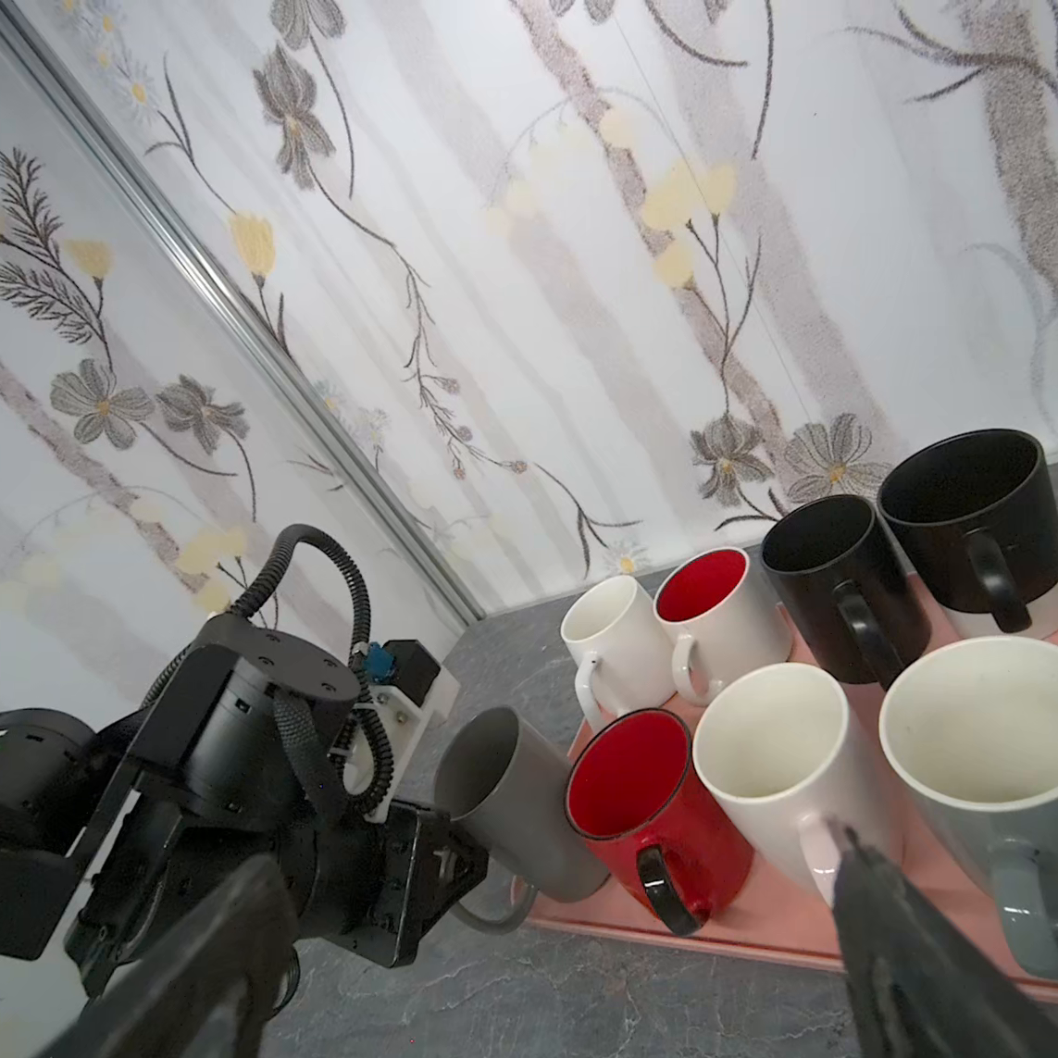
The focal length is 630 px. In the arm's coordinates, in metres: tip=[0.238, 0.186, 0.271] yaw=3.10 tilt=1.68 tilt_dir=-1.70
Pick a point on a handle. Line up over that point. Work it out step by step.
Handle: pixel (1043, 942)
Spot straight below the gripper: below the picture
Offset right in the picture: about 0.071 m
Offset up in the picture: about 0.078 m
Picture right, in the arm's axes = (cos(yaw), sin(yaw)) = (cos(3.10), sin(3.10)) = (-0.999, 0.042)
Picture up, in the arm's axes = (-sin(yaw), cos(yaw)) = (-0.042, -0.999)
Move = offset right * picture right + offset up * picture up = 0.071 * (-0.999, 0.042) + 0.078 * (-0.042, -0.999) = (-0.074, -0.075) m
Goal = tip + move = (0.238, 0.186) + (-0.074, -0.075) = (0.164, 0.111) m
Distance to move = sqrt((-0.074)^2 + (-0.075)^2) = 0.105 m
Lined up already (within 0.02 m)? 0.105 >= 0.02, so no
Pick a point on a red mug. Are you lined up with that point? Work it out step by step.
Red mug: pixel (648, 835)
Spot straight below the gripper: below the picture
Offset right in the picture: about -0.056 m
Offset up in the picture: about 0.195 m
Picture right, in the arm's axes = (cos(yaw), sin(yaw)) = (cos(3.10), sin(3.10)) = (-0.999, 0.042)
Picture up, in the arm's axes = (-sin(yaw), cos(yaw)) = (-0.042, -0.999)
Move = offset right * picture right + offset up * picture up = -0.056 * (-0.999, 0.042) + 0.195 * (-0.042, -0.999) = (0.048, -0.197) m
Goal = tip + move = (0.238, 0.186) + (0.048, -0.197) = (0.286, -0.011) m
Distance to move = sqrt(0.048^2 + (-0.197)^2) = 0.203 m
Lined up (within 0.02 m)? 0.203 >= 0.02, so no
